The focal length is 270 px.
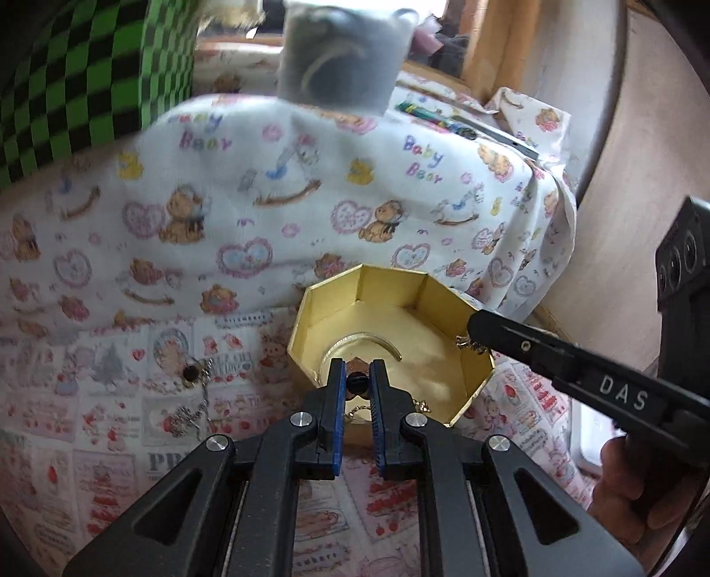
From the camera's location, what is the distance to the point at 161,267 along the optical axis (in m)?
0.143

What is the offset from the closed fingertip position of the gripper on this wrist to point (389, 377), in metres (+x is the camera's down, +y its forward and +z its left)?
(0.020, 0.044, -0.025)

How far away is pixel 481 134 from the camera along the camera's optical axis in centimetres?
18.7

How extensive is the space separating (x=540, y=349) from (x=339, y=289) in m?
0.137

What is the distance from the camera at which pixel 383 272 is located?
20.3 cm

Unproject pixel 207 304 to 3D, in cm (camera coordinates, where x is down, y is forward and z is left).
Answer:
(0.6, 18.0, 10.6)

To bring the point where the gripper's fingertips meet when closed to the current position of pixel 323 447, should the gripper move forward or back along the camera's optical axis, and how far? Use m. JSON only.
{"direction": "back", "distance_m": 0.059}

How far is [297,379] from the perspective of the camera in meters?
0.147

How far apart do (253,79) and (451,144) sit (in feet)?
0.547

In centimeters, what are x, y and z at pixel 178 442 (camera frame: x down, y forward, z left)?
(8.4, 11.7, 10.1)

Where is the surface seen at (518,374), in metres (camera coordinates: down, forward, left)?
(0.071, 0.207, -0.151)

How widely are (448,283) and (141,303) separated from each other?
0.918ft

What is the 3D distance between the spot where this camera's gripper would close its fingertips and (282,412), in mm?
57

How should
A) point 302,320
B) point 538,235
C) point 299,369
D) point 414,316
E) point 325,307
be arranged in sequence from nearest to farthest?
point 299,369 → point 302,320 → point 325,307 → point 414,316 → point 538,235

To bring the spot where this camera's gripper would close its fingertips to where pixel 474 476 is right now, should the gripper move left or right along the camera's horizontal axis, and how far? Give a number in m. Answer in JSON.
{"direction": "right", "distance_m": 0.037}

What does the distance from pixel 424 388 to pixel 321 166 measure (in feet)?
0.500

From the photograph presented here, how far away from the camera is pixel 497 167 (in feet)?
0.569

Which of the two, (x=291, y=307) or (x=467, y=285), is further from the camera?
(x=467, y=285)

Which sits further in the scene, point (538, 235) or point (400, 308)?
point (538, 235)

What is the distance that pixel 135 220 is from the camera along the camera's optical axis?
11.5cm

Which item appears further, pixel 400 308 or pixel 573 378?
pixel 400 308

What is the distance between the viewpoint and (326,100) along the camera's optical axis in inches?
5.05

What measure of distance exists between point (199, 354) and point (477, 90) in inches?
17.16

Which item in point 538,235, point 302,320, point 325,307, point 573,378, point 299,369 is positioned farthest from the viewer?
point 538,235

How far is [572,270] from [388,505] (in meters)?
0.328

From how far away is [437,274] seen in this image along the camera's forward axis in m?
0.255

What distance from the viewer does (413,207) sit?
7.16 inches
